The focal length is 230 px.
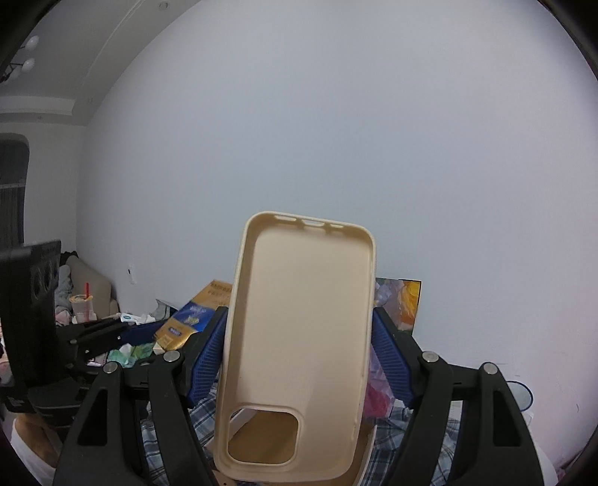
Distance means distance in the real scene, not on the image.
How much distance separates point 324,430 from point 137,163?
3.948 feet

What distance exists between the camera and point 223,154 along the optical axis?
591 millimetres

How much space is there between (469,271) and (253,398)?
0.430 m

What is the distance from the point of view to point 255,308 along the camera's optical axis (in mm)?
107

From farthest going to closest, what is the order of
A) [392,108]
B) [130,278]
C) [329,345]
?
[130,278]
[392,108]
[329,345]

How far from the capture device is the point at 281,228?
0.123 m

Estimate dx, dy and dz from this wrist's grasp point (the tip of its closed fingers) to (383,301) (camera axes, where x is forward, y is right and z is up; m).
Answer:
(0.265, 0.154, -0.057)

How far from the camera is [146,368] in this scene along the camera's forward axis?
0.065 metres

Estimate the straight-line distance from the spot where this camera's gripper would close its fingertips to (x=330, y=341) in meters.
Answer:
0.030

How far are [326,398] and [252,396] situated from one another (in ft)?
0.116

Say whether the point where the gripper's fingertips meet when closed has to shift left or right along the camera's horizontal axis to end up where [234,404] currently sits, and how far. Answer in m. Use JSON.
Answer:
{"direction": "left", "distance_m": 0.032}

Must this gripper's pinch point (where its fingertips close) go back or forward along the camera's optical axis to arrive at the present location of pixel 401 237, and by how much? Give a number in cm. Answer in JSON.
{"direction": "forward", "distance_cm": 27.5}

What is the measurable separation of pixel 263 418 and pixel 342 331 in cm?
39.5

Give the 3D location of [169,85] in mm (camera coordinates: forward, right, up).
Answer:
(754, -613, 785)

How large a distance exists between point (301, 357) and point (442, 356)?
43.8 cm

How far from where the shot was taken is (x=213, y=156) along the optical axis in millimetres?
608

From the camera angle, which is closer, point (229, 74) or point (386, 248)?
point (386, 248)

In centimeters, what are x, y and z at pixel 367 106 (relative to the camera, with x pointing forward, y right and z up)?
(41.4, 15.2, 31.3)

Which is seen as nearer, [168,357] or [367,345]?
[168,357]

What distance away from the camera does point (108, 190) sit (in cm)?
105.4

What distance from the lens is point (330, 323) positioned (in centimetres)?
10.7

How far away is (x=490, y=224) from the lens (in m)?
0.321

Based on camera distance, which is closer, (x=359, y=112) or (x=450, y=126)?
(x=450, y=126)

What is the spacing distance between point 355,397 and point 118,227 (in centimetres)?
133.1

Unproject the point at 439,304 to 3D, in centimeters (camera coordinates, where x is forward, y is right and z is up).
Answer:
(37.6, 27.3, -10.4)

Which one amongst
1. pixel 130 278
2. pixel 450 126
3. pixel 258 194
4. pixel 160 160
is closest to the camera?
pixel 450 126

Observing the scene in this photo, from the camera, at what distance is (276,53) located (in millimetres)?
505
